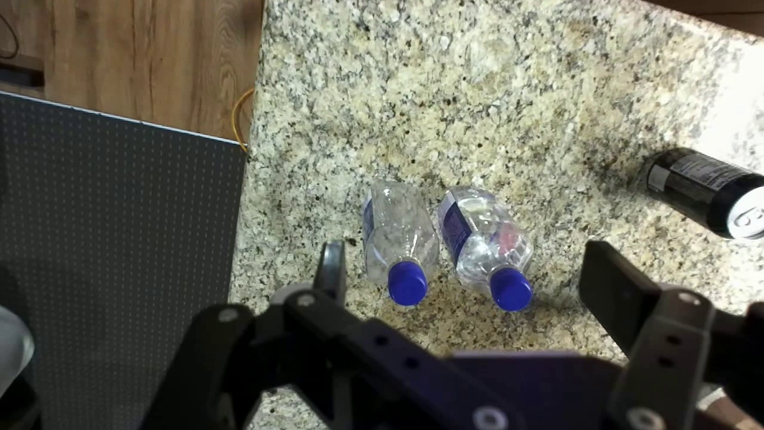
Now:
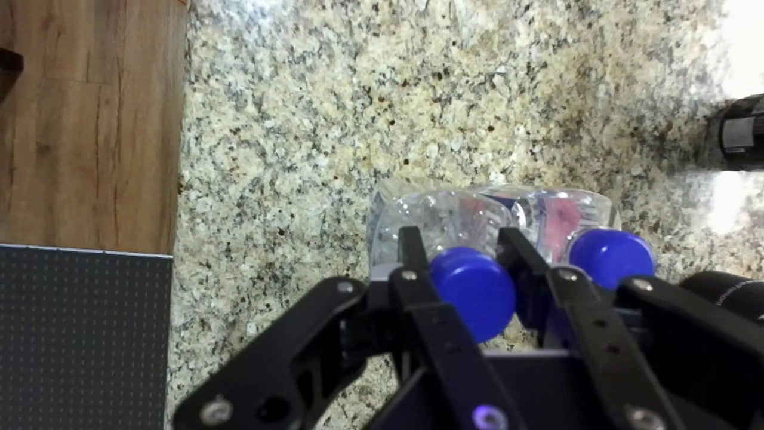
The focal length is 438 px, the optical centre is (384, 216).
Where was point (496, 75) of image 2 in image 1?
[492, 106]
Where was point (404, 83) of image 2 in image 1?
[421, 104]
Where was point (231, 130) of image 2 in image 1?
[289, 123]
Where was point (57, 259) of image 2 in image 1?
[98, 122]
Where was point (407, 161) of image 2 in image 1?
[414, 161]
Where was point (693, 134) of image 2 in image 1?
[630, 168]
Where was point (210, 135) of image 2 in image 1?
[273, 125]
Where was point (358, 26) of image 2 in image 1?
[393, 56]
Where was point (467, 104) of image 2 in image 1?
[465, 125]
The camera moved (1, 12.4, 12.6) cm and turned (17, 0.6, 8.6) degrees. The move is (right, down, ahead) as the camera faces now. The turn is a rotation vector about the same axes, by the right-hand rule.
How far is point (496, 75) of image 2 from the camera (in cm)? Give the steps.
Match in image 1: (492, 106)
Lens distortion: small
With the camera's turn undone = (492, 106) rotated by (-17, -0.6, -8.6) degrees = (476, 224)
Parallax in y = 224 − 75 = 149 px
Pixels from centre = 224 − 216 = 8 px
Depth = (focal length × move down − pixels from centre × move ahead) / parallax = (438 × 12.4 − 8 × 12.6) / 149 = (5431.2 − 100.8) / 149 = 5330.4 / 149 = 35.8 cm
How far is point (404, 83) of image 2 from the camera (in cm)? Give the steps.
Match in image 1: (421, 104)
Lens distortion: small
With the camera's turn undone = (421, 104) rotated by (-17, -0.6, -8.6) degrees = (408, 232)
Parallax in y = 232 − 83 = 149 px
Pixels from centre = 232 − 216 = 16 px
Depth = (focal length × move down − pixels from centre × move ahead) / parallax = (438 × 12.4 − 16 × 12.6) / 149 = (5431.2 − 201.6) / 149 = 5229.6 / 149 = 35.1 cm
